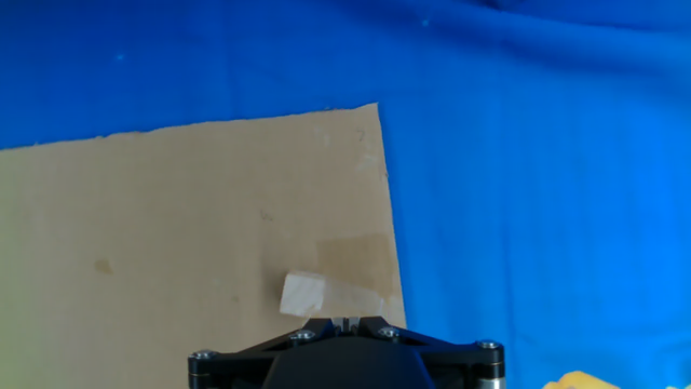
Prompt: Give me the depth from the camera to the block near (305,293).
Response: 37.4 cm

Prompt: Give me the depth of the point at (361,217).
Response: 40.9 cm

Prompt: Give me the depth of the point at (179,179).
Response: 40.8 cm

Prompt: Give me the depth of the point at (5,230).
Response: 40.4 cm

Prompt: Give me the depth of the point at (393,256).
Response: 40.9 cm

